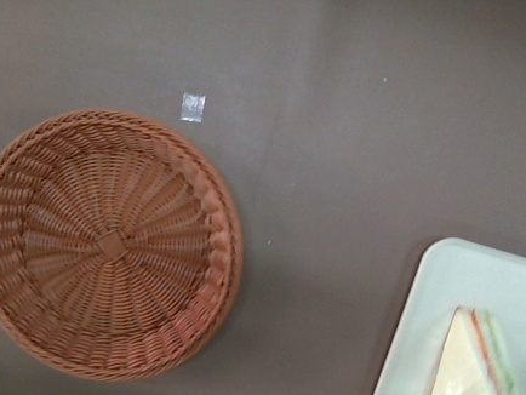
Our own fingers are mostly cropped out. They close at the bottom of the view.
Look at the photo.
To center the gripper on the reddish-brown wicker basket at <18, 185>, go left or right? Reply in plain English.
To grasp the reddish-brown wicker basket at <18, 185>, the jaws have to slide left.

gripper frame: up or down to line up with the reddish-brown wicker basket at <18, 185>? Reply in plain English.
In the tool frame, the vertical direction toward the reddish-brown wicker basket at <18, 185> is up.

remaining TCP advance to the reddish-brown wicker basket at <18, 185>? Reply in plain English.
For the fingertips to be even with the reddish-brown wicker basket at <18, 185>, the arm must advance 37 cm.

